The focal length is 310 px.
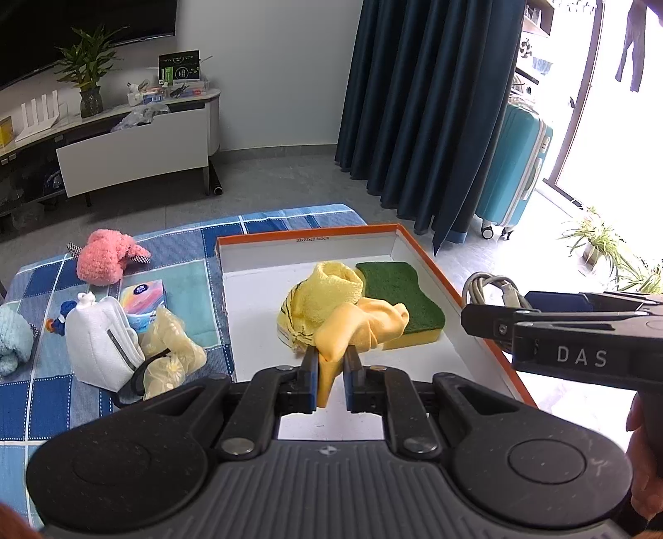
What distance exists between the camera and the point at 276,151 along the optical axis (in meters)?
1.58

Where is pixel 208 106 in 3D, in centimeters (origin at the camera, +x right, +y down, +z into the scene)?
(-45.8, -66.3, 96.1)

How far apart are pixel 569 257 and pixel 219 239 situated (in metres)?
1.78

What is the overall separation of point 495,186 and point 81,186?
1.65 metres

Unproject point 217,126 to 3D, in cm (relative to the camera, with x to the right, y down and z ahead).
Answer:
(-48.4, -67.4, 114.7)

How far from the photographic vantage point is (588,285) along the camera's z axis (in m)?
1.18

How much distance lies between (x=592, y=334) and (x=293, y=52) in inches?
64.83

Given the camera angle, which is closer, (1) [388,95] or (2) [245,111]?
(1) [388,95]

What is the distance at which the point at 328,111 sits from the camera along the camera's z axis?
152.3 cm

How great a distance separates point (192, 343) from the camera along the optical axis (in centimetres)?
21.5

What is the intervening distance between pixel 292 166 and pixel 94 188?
1.00 metres

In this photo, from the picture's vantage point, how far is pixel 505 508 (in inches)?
1.45

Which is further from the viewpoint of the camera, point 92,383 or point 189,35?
point 189,35

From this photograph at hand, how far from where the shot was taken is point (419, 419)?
7.0 centimetres

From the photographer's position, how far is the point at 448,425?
0.250 ft

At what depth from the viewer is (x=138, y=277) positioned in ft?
1.06

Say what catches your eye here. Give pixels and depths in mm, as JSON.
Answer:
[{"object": "box", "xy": [419, 253], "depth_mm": 353}, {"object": "pink toy", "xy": [106, 257], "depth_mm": 273}, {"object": "white pouch", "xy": [102, 344], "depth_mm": 201}, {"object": "sponge", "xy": [402, 290], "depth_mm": 318}, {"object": "orange cloth", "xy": [356, 324], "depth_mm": 159}, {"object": "yellow knit cloth", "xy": [327, 290], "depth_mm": 262}]

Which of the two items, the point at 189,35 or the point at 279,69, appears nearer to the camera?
the point at 189,35
